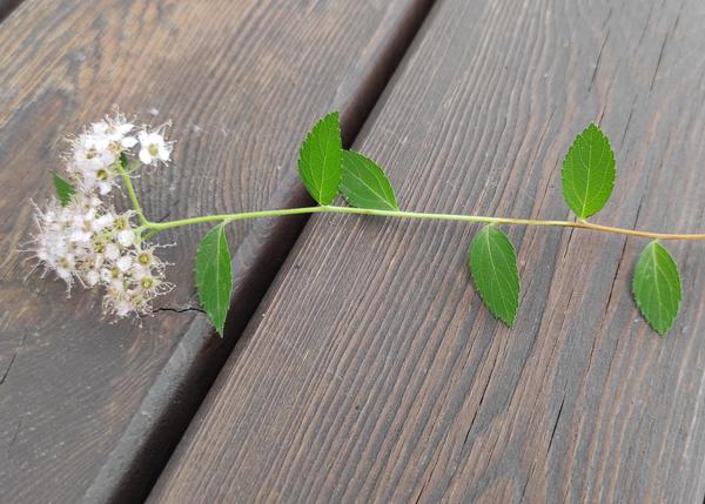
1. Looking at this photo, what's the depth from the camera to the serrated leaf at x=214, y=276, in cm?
23.8 cm
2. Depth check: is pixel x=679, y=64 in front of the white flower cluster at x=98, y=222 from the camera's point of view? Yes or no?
no
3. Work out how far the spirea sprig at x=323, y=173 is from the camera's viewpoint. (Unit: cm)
24.5 cm
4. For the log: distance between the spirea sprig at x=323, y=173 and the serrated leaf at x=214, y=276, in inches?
1.4 in
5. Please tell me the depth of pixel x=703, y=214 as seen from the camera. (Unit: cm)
26.7 cm
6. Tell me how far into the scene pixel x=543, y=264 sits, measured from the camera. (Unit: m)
0.257 m
